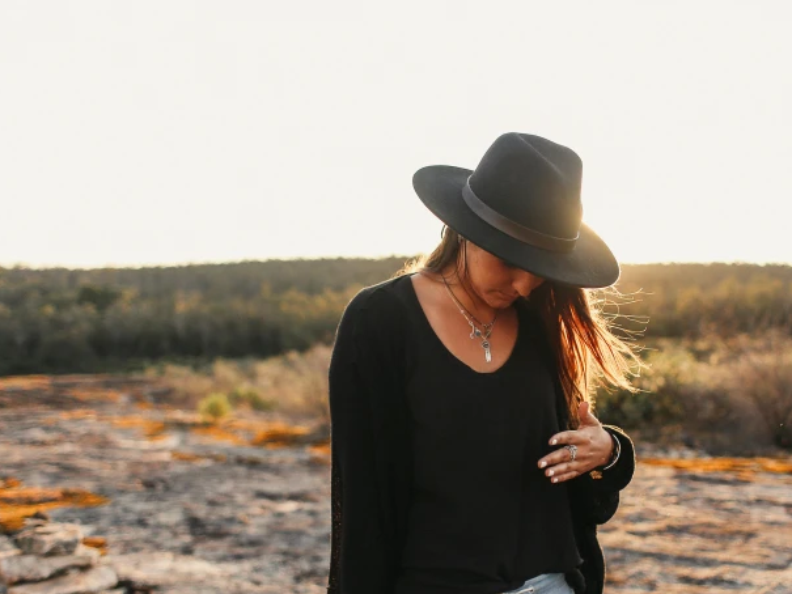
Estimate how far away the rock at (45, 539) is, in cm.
368.9
